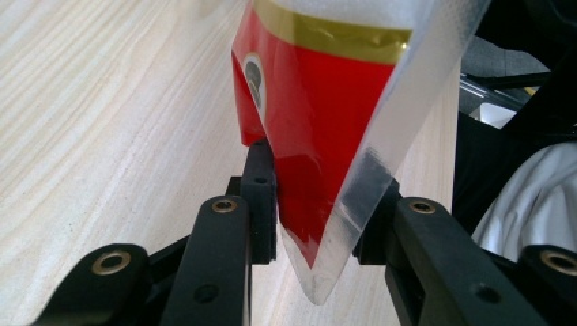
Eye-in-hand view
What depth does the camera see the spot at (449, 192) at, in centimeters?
22.9
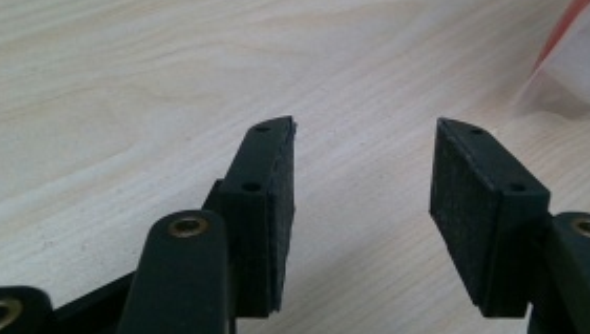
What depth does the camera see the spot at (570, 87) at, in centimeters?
14.5
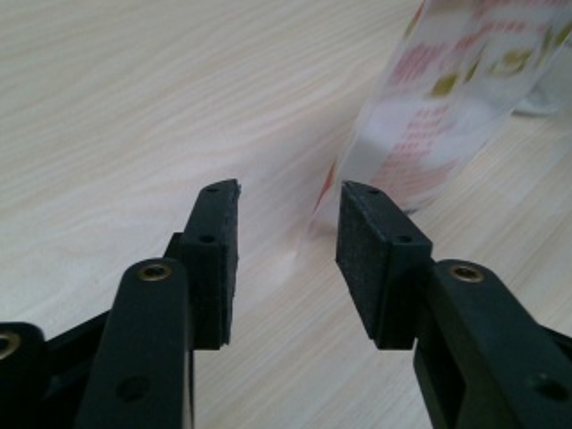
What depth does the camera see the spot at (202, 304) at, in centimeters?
8.1
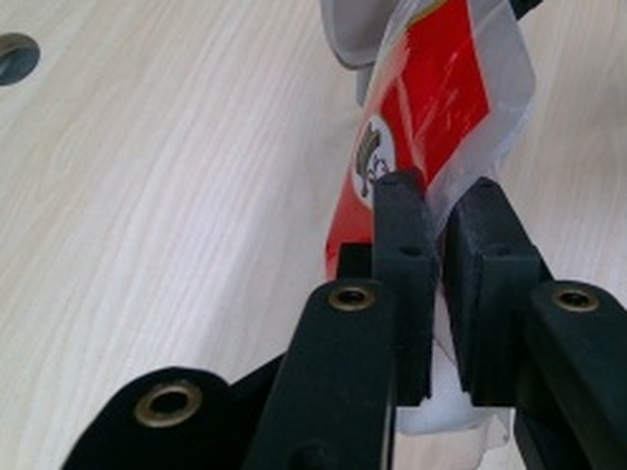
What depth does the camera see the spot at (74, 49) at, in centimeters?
44.9
